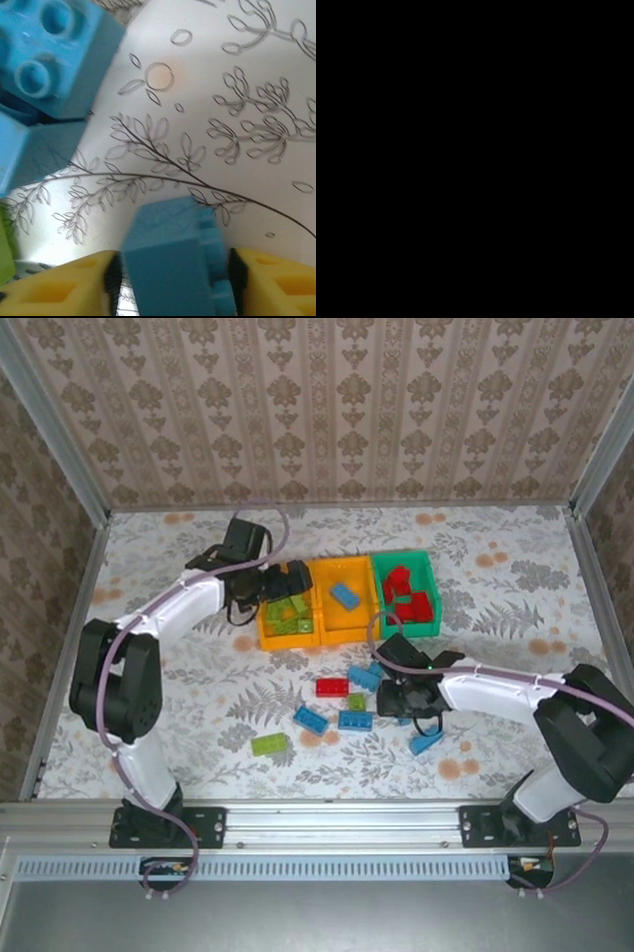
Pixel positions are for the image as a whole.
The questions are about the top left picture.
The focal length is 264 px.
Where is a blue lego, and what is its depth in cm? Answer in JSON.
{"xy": [167, 263], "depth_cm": 6.1}
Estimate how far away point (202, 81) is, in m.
0.08
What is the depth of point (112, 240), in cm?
9.9
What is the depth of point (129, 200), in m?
0.10
